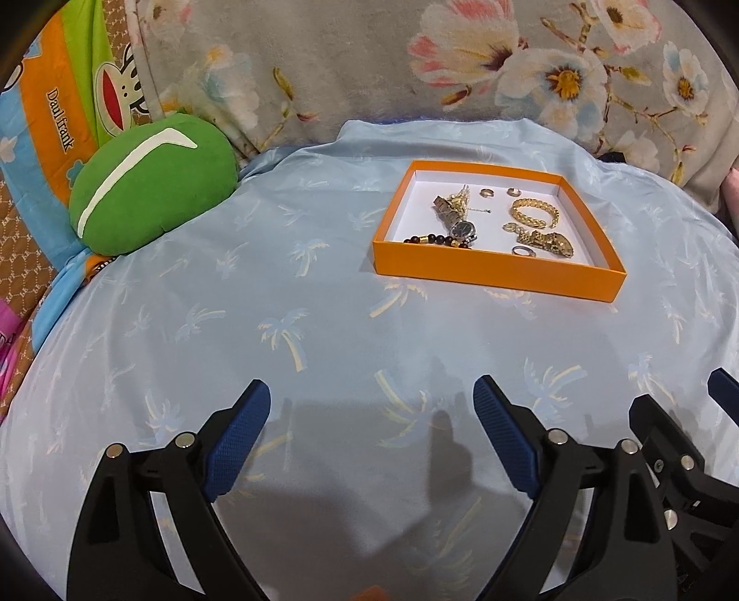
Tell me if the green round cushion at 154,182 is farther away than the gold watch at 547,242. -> yes
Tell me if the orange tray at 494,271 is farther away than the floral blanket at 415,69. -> no
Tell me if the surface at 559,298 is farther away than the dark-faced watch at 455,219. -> no
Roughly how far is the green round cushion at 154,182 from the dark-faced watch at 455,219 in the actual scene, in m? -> 0.458m
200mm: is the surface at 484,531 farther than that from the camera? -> no
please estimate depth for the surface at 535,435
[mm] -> 68mm
